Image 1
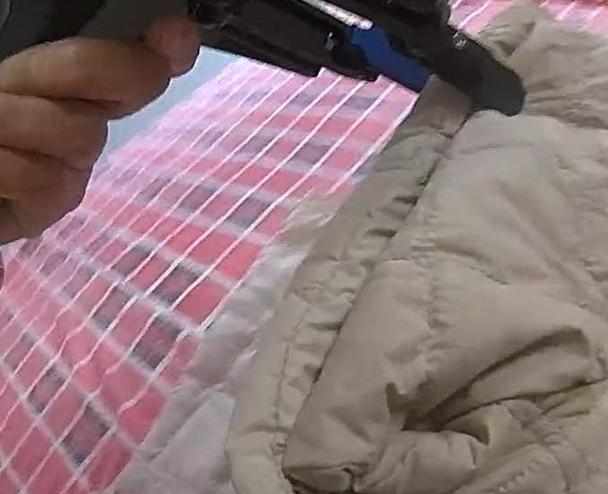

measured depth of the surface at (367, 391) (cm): 12.5
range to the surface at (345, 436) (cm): 12.0
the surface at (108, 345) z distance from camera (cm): 47.2
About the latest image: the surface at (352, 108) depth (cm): 62.5
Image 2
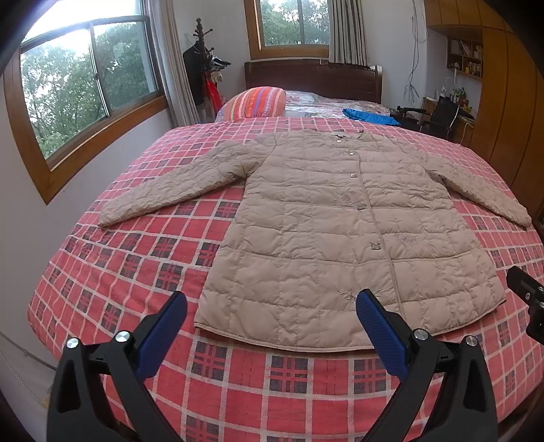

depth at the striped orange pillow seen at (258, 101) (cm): 131.7
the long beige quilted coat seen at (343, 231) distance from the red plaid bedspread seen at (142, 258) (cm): 35.2
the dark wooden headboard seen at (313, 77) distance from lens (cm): 201.9
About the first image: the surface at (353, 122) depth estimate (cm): 59.7
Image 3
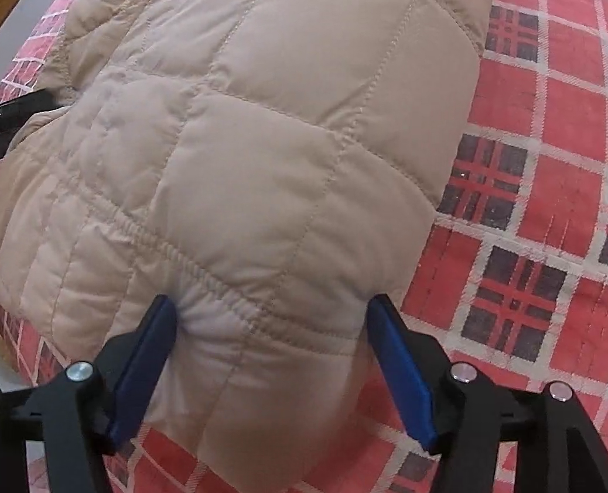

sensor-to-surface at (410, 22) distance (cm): 11.0
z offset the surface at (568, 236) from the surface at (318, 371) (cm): 2.8
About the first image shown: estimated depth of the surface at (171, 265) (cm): 52.3
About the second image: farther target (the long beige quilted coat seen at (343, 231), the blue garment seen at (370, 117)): blue garment
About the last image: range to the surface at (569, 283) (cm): 14.2
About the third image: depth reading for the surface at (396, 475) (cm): 14.8
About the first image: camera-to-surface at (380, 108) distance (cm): 60.2
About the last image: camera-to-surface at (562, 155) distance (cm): 15.3
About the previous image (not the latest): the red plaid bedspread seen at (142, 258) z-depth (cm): 32.1
